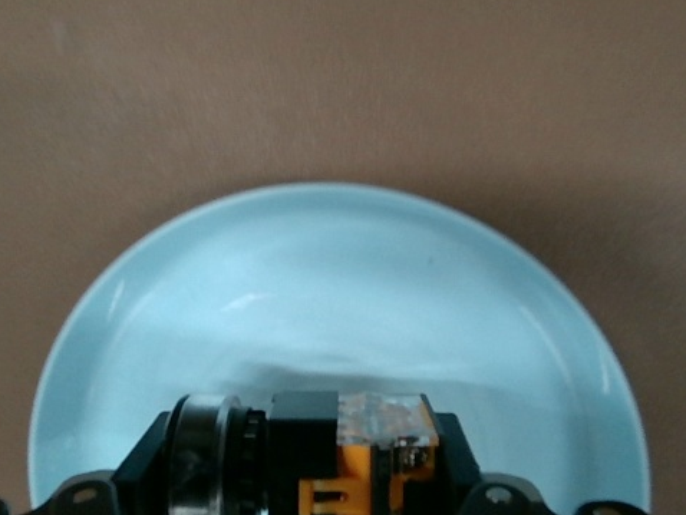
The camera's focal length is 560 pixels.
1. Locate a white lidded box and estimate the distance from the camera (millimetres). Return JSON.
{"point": null, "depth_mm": null}
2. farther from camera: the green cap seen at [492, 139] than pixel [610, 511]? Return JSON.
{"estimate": null}
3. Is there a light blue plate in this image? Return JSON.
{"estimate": true}
